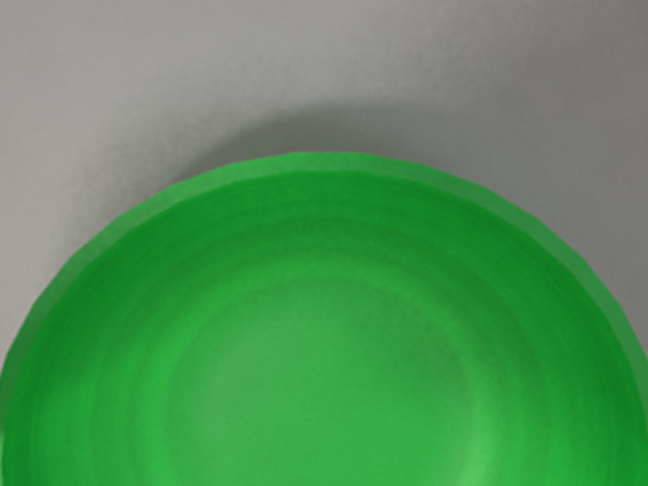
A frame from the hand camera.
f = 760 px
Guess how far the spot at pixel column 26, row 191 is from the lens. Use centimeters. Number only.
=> 15.6
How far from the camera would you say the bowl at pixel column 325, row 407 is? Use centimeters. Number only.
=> 16.4
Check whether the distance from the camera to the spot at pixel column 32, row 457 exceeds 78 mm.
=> yes
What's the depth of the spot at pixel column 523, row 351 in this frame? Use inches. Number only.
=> 6.1
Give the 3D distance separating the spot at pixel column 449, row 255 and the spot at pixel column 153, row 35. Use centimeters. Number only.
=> 7.3
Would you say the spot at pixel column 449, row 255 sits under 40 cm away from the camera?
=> yes
